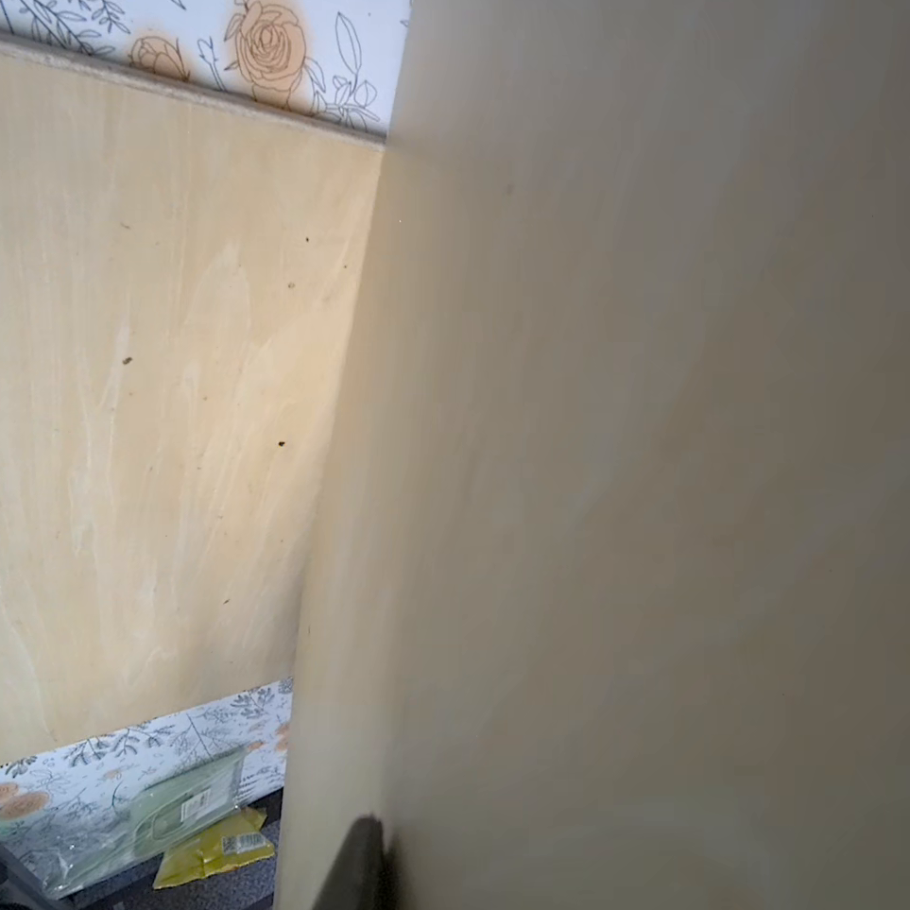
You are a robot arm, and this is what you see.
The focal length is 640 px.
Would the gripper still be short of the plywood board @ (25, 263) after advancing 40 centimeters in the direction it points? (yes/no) No.
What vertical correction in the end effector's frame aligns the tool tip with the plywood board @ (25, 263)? 4.9 centimeters up.
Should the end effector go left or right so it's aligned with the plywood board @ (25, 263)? left
